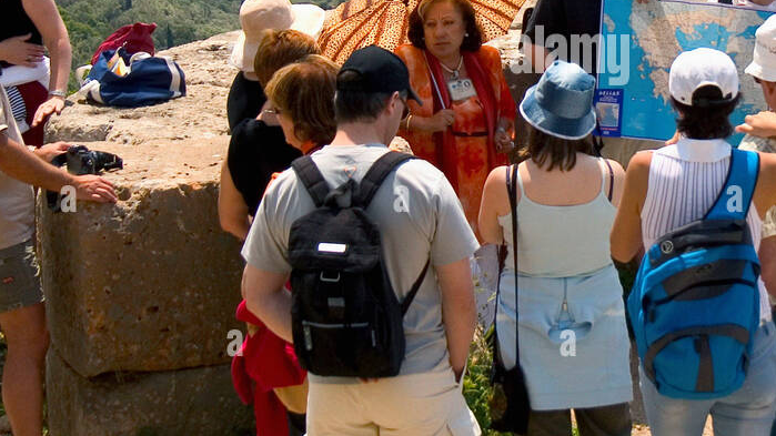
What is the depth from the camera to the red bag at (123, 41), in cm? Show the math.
Opposite edges: (90, 59), (155, 47)
Actual size across the line of sight ≈ 37.4 cm
Size in pixels = √((155 − 90)² + (59 − 47)²) = 66 px
Focal length ≈ 1300 px
Distance from the camera = focal length × actual size ÷ size in pixels = 1300 × 37.4 ÷ 66 = 736.7 cm
